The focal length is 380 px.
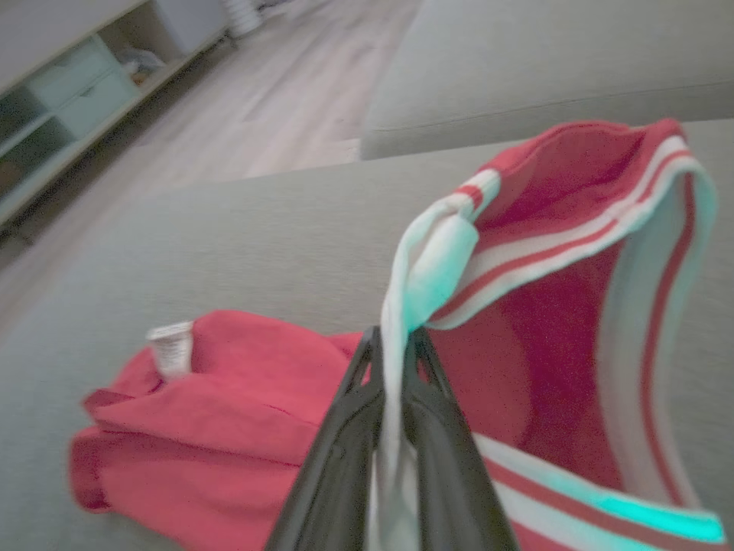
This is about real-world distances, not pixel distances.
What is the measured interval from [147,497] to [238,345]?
10.2cm

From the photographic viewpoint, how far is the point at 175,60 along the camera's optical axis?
7.925 feet

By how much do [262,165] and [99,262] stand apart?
3.218 feet

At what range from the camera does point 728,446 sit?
0.144 m

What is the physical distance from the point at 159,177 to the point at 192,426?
5.684ft

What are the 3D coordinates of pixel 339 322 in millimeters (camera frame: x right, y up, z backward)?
(-19, -33, -264)

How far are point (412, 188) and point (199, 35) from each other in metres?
2.781

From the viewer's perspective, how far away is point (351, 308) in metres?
0.269

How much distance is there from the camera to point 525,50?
502 millimetres

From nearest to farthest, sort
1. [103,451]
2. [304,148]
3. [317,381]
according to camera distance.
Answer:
[317,381] < [103,451] < [304,148]

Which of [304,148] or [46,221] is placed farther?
[46,221]

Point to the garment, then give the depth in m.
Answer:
(222,398), 0.220 m

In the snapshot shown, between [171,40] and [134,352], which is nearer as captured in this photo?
[134,352]

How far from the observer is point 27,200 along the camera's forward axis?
1707mm

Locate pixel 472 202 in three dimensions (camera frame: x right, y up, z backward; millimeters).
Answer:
(30, 21, -107)

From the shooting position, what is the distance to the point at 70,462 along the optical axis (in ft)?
0.802

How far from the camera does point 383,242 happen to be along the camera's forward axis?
0.305m

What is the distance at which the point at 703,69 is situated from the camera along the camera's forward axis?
1.279 feet
